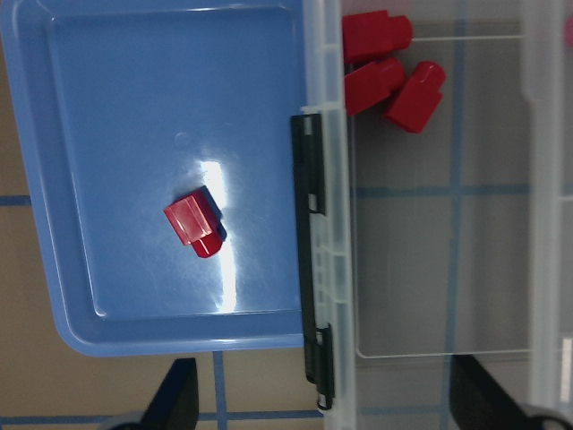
> Which is nearer in depth, pixel <200, 287> or pixel <463, 369>?
Pixel <463, 369> is closest.
> Distance of pixel <192, 211> from the lens? No need to be exact.
34 cm, roughly.
> Estimate depth: pixel <503, 260>. No need to be exact.
The depth is 37 cm.
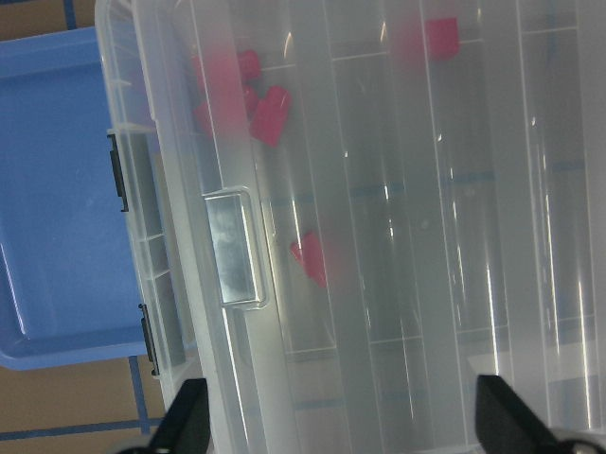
> Distance of pixel <40, 435> from the lens? No need to be exact.
50 cm, roughly.
> Estimate depth: pixel <37, 98>. No need to be exact.
The depth is 44 cm.
